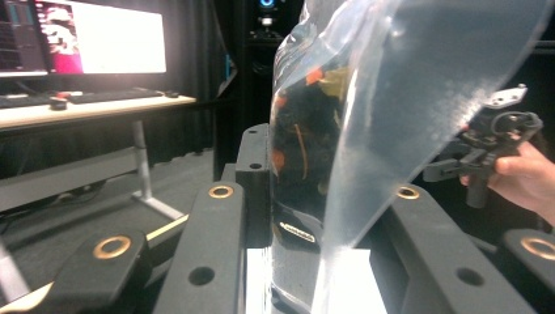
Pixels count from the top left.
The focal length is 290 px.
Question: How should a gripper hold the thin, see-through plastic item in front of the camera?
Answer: Gently, without tearing it

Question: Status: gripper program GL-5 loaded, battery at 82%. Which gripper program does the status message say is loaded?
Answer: The loaded gripper program is GL-5.

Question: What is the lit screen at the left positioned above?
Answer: The lit screen is above a light-topped desk.

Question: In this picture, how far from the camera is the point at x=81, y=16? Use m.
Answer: 1.34

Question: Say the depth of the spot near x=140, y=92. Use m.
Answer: 1.51

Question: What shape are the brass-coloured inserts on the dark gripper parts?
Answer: Round rings

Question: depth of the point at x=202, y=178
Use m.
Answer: 2.18

